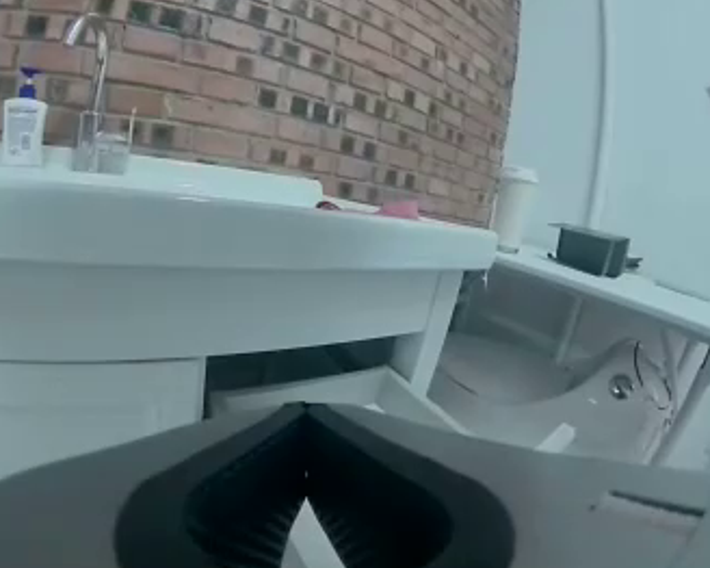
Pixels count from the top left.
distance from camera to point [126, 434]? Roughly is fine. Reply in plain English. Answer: The estimated depth of point [126, 434] from the camera is 0.24 metres.
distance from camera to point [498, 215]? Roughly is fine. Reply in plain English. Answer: The estimated depth of point [498, 215] from the camera is 0.71 metres.
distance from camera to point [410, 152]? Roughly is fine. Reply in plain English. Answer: The estimated depth of point [410, 152] from the camera is 0.95 metres.
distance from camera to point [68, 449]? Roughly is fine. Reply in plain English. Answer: The estimated depth of point [68, 449] from the camera is 0.21 metres.
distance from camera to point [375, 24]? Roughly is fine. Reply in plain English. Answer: The estimated depth of point [375, 24] from the camera is 0.73 metres.
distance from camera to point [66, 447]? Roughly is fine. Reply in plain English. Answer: The estimated depth of point [66, 447] from the camera is 0.21 metres.
